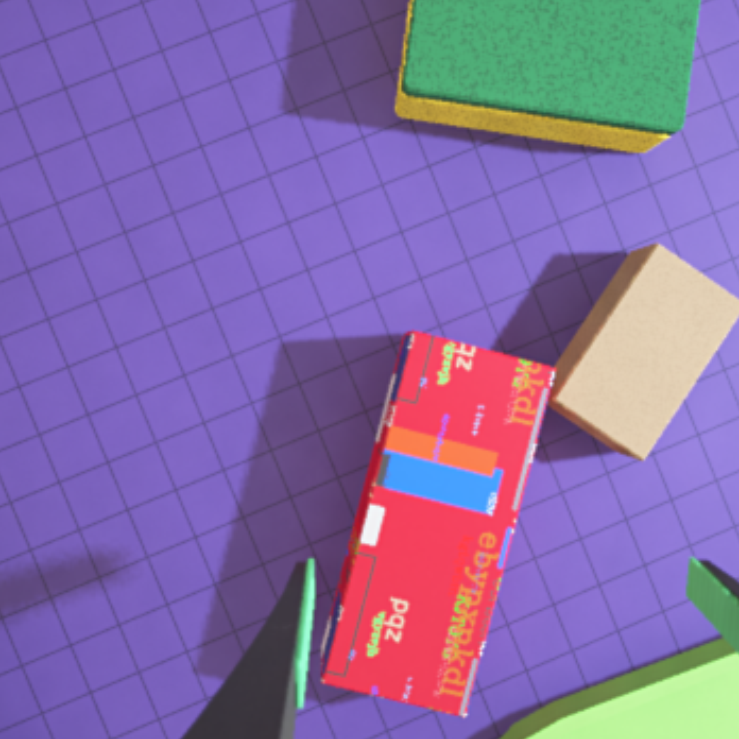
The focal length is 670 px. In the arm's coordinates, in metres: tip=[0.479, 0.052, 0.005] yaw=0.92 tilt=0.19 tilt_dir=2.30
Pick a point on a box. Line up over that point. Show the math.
Box: at (434, 523)
Going straight down, the gripper lands at: (450, 512)
Offset right in the image ~ -0.005 m
Offset up in the image ~ -0.004 m
Image right, in the arm's axes = (cos(yaw), sin(yaw)) = (cos(0.92), sin(0.92)) = (0.606, 0.796)
Image up, in the arm's axes = (-sin(yaw), cos(yaw)) = (-0.796, 0.606)
Move = offset right * image right + offset up * image up = -0.005 * (0.606, 0.796) + (-0.004) * (-0.796, 0.606) = (0.000, -0.006) m
New position = tip + move = (0.479, 0.052) + (0.000, -0.006) = (0.479, 0.046) m
Length of the move = sqrt(0.000**2 + (-0.006)**2) = 0.006 m
Lined up already (within 0.02 m)? 0.006 < 0.02, so yes
